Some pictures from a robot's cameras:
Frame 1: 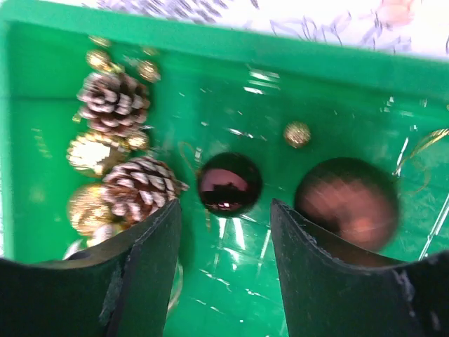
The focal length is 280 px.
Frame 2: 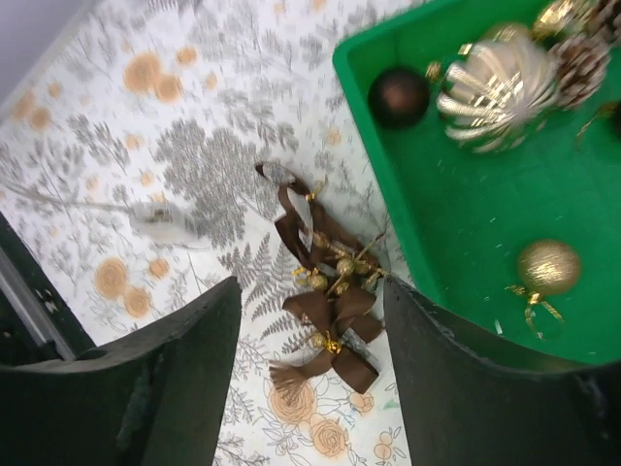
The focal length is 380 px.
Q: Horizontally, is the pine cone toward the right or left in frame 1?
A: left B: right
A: A
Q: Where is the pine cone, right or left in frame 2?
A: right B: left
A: A
